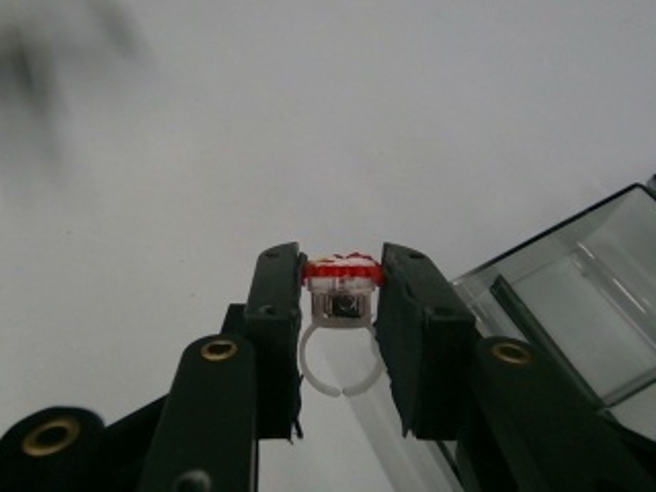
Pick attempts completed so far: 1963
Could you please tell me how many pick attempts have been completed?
1963 pick attempts
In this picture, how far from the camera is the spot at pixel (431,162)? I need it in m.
0.248 meters.
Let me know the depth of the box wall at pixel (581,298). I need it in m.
0.206 meters.
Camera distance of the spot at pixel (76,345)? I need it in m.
0.218 meters.
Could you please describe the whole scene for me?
Two black gripper jaws are holding a small ring-shaped item with a red top, a clear middle and a pale open band. Behind it is a plain, light surface, with a clear plastic container on the right. A dark blur appears in the upper left corner.
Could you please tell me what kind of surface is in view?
It is a plain, pale grey or white surface.
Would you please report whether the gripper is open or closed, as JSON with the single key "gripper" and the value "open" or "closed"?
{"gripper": "closed"}
